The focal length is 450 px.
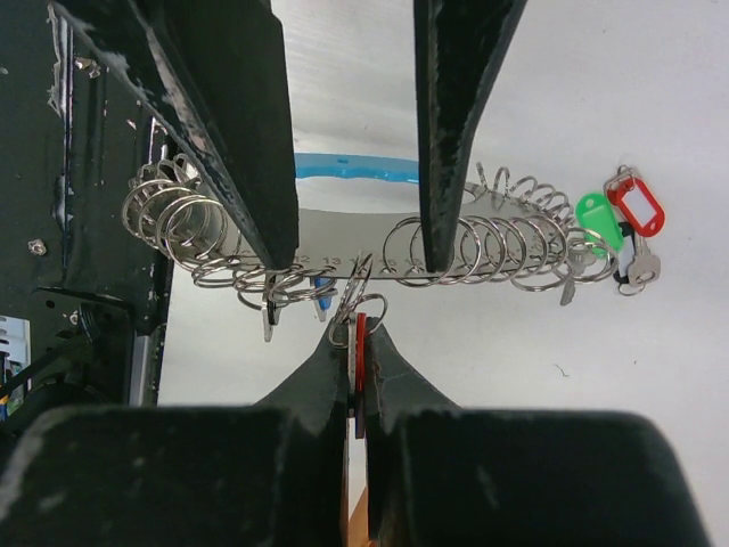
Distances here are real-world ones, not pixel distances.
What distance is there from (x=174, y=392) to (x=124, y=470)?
361 mm

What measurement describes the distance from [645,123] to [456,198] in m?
0.27

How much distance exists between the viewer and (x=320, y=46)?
0.26 m

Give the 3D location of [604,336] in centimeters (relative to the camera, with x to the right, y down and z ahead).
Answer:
(18.5, 4.8, 34.1)

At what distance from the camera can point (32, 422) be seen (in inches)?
11.29

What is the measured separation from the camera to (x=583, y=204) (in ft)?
0.98

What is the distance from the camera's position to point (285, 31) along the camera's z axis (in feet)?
0.85

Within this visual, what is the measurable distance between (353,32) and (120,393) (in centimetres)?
31.2

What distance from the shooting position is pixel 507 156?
287 millimetres

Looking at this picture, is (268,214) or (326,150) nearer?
(268,214)

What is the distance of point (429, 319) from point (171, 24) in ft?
0.94

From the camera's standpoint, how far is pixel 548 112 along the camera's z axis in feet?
0.91

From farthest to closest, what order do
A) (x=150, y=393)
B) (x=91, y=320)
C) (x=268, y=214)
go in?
(x=150, y=393) > (x=91, y=320) > (x=268, y=214)

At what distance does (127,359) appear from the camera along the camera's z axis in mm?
335

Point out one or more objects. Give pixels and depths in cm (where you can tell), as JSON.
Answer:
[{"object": "red-tagged key", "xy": [361, 341], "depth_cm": 11.7}, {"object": "band", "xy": [341, 256]}]

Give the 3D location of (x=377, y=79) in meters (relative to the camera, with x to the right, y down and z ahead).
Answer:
(0.008, -0.118, 0.268)

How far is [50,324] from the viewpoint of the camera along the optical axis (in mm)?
322
